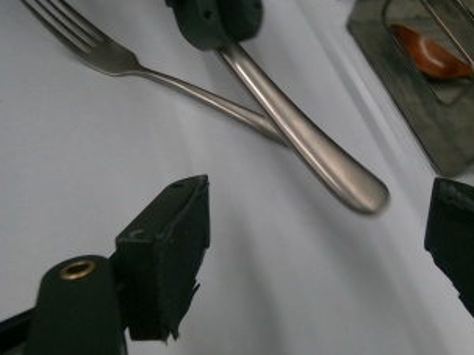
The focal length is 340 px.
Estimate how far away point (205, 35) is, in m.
0.132
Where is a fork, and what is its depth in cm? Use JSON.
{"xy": [94, 47], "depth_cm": 19.0}
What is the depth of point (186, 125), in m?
0.187
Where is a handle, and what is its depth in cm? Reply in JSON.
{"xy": [349, 182], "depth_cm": 13.7}
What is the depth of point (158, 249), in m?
0.064
